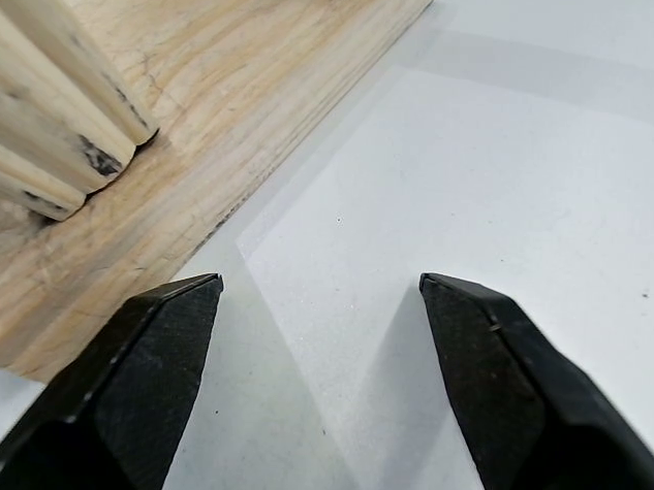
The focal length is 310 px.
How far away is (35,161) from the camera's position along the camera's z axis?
0.08m

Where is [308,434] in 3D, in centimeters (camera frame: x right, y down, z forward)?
(-0.5, 5.1, 8.2)

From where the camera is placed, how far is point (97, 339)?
2.37 inches

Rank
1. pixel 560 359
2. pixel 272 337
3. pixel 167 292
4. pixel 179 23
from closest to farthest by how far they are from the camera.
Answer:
pixel 560 359 < pixel 167 292 < pixel 272 337 < pixel 179 23

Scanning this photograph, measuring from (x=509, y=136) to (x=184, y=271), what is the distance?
14.2cm

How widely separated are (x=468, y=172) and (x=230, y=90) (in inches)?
3.89

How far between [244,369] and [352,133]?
10.8 cm

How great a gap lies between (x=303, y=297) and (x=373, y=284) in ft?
0.08

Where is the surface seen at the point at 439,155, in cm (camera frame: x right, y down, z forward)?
(4.7, -3.7, 13.4)

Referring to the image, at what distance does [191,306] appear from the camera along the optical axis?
0.08m

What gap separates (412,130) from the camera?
14.3 centimetres

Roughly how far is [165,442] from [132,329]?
2.7cm

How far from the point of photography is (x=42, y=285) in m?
0.09

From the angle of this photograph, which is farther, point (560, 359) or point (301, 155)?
point (301, 155)

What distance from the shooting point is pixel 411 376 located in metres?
0.09

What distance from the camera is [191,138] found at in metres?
0.11

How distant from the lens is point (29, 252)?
93 millimetres

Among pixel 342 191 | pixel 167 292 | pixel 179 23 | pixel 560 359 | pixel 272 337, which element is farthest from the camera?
pixel 179 23

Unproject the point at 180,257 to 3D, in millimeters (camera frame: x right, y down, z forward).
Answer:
(-53, 5, 113)

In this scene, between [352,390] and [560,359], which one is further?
[352,390]

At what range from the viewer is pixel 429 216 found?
0.12m

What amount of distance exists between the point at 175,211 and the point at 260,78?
0.06 m
